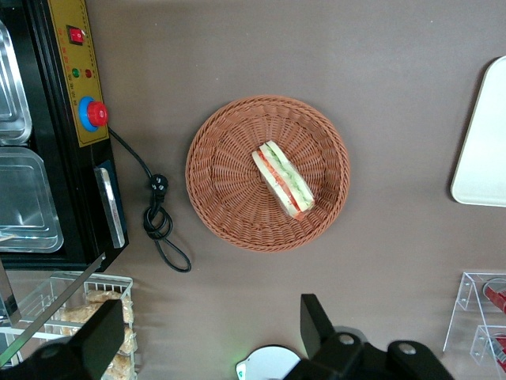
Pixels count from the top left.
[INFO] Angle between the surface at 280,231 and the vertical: 44°
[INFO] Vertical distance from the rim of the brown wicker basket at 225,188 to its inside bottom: 4.6cm
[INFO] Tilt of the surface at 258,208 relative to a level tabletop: 3°
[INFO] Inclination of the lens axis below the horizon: 71°
